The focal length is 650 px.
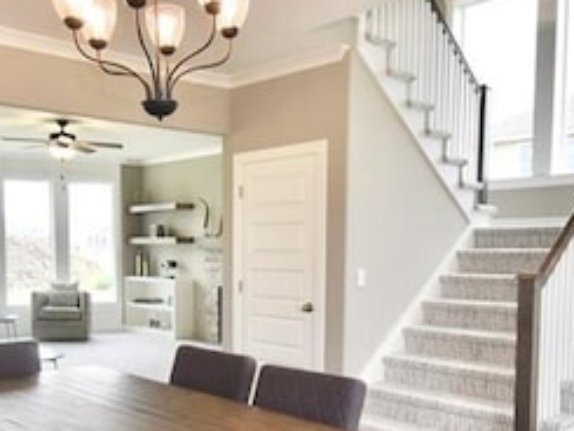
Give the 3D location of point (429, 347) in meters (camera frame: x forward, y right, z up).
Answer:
(4.72, 1.01, -0.98)

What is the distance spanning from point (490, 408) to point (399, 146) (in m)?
1.95

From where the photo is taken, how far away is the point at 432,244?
5169mm

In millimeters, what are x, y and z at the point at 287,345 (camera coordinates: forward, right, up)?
(4753, -13, -979)

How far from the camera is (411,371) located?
4.57 m

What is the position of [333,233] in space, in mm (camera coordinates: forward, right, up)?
(4529, 303, -146)

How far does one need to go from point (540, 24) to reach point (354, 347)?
3931 millimetres

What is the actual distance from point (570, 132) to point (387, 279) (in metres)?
2.81

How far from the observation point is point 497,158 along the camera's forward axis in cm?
687

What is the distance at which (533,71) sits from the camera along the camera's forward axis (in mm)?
6700

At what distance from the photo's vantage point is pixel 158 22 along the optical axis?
2456 millimetres

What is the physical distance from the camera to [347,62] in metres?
4.56

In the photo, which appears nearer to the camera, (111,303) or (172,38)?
(172,38)

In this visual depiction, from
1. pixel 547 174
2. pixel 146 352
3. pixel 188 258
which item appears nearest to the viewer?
pixel 547 174

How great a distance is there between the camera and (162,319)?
32.0ft

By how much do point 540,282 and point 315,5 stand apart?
6.62 feet

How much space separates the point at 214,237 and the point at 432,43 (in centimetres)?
480

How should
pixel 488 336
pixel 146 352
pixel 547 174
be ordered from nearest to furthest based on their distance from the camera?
pixel 488 336 → pixel 547 174 → pixel 146 352

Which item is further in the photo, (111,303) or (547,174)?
(111,303)

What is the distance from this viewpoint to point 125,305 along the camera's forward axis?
10358mm

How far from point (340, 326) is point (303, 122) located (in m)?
1.46

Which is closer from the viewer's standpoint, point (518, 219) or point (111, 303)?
point (518, 219)

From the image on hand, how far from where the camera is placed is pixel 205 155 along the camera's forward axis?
968 centimetres
